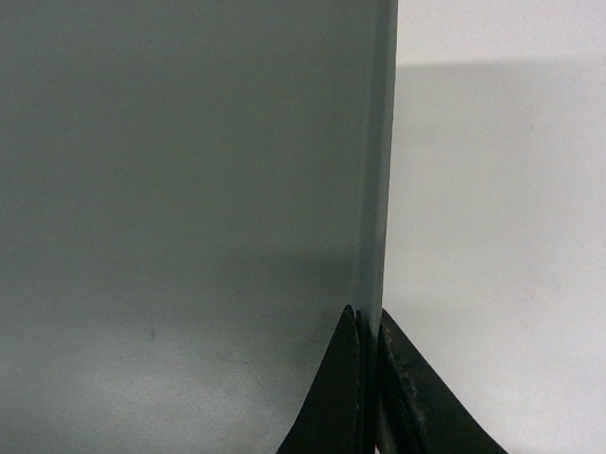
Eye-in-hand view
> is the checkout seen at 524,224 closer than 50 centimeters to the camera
yep
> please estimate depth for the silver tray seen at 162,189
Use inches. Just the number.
5.5
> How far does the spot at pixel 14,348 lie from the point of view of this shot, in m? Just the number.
0.135
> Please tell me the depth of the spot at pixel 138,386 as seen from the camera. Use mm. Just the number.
119
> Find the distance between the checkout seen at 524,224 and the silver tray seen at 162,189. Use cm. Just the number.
20.3
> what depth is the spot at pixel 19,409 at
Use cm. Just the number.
12.7
